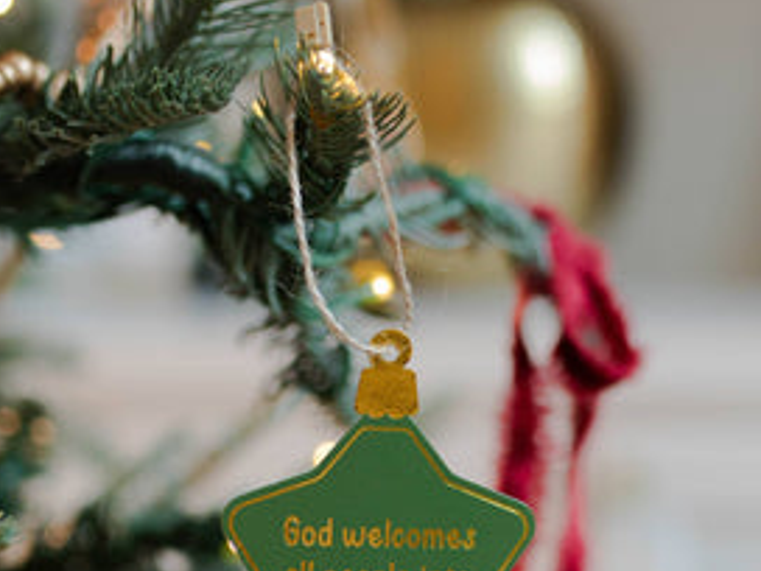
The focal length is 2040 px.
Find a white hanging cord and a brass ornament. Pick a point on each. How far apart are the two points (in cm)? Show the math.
White hanging cord: pixel (297, 208), depth ≈ 48.6 cm
Brass ornament: pixel (513, 71), depth ≈ 117.3 cm
Offset across the image ≈ 20.2 cm
Depth offset = 117.3 - 48.6 = 68.7 cm
Total distance = √(offset across the image² + depth offset²) = √(20.2² + 68.7²) = 71.6 cm
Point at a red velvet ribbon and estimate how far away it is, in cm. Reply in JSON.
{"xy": [521, 474], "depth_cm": 59.5}
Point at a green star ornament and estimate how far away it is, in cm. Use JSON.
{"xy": [376, 552], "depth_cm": 51.8}
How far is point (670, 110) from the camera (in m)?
1.345
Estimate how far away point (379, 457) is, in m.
0.516
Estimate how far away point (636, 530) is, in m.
1.122
